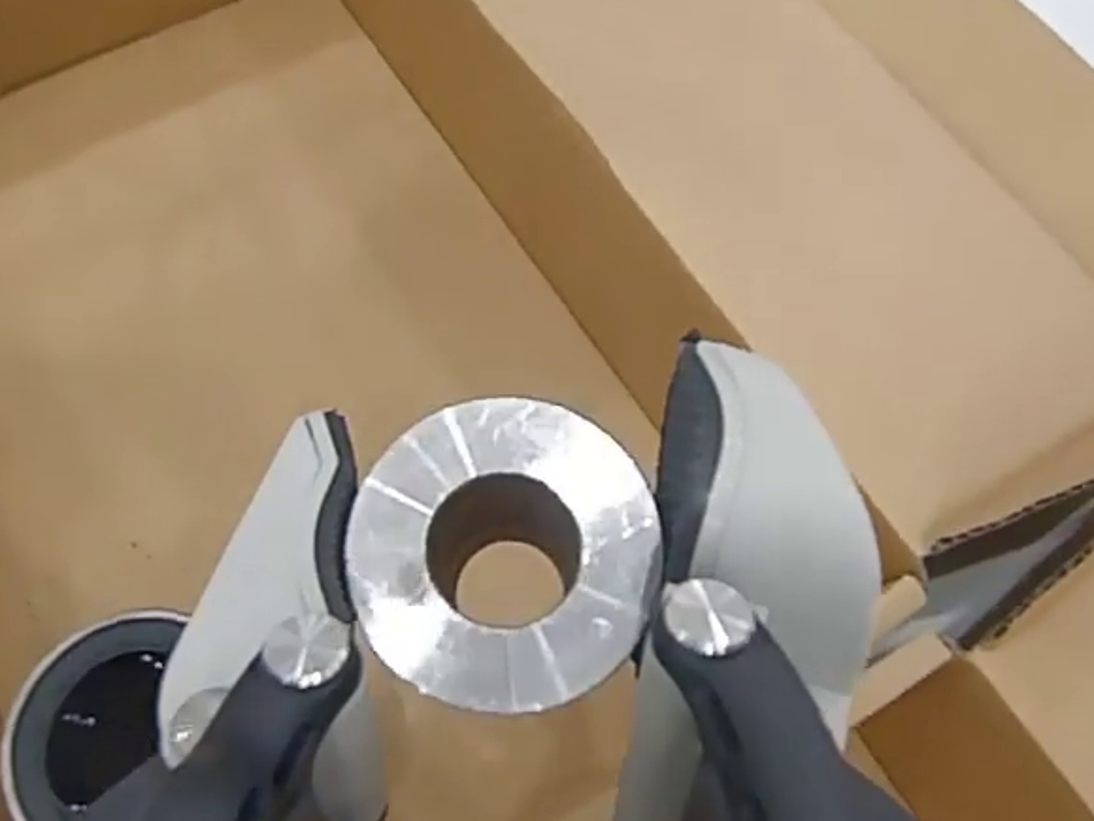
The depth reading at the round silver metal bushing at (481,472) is 11.3 cm.
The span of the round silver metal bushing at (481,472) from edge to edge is 3.8 cm.
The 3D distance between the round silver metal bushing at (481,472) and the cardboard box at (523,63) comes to 17.7 cm.
